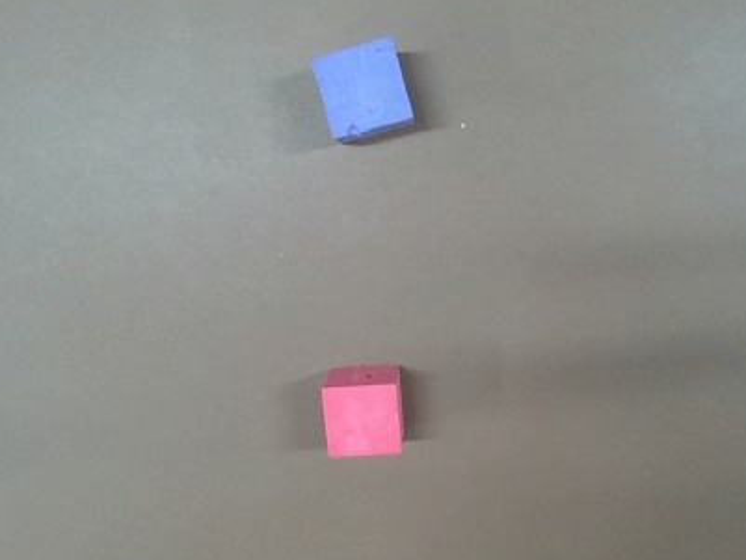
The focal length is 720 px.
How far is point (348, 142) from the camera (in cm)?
55.8
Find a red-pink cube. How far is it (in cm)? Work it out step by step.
Position in the image: (363, 410)
Endpoints: (322, 414), (402, 409)
Size in pixels = √((402 − 322)² + (414 − 409)²) = 80 px
True size ≈ 6.4 cm
Depth = focal length × true size / size in pixels = 720 × 6.4 / 80 = 57.6 cm
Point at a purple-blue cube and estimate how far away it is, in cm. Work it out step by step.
Position in the image: (363, 90)
Endpoints: (351, 46), (376, 134)
Size in pixels = √((376 − 351)² + (134 − 46)²) = 91 px
True size ≈ 6.4 cm
Depth = focal length × true size / size in pixels = 720 × 6.4 / 91 = 50.6 cm
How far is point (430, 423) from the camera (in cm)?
64.1
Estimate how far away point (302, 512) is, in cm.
65.9
